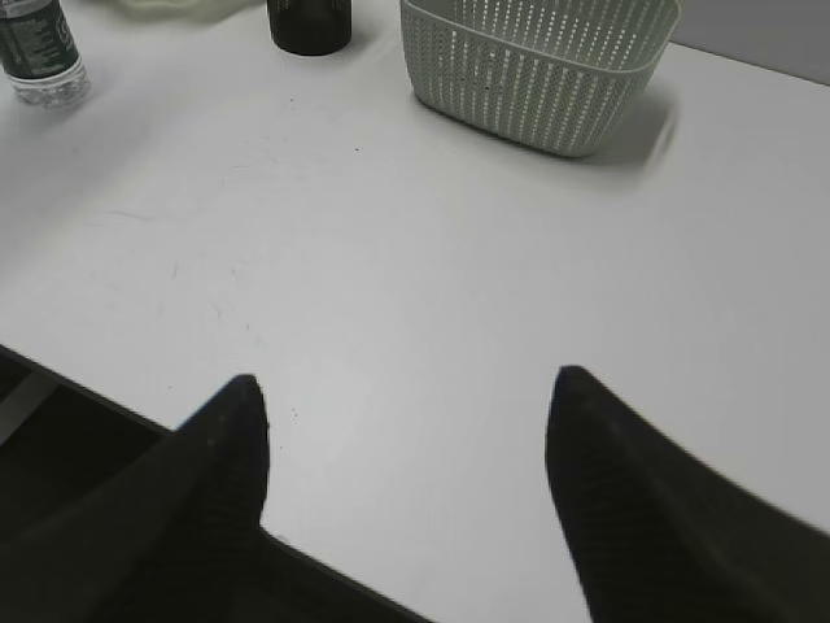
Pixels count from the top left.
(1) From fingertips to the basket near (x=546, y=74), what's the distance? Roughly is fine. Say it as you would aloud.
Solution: thirty-nine centimetres
